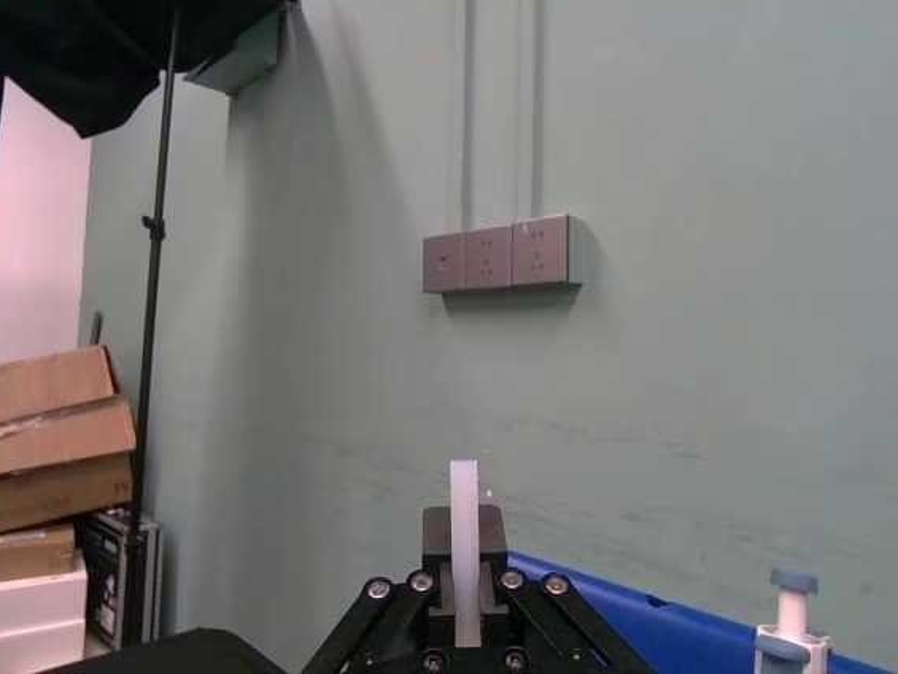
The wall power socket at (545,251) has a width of 8.5 cm.
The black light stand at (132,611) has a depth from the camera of 121.4 cm.
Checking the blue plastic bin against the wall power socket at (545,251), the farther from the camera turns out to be the wall power socket.
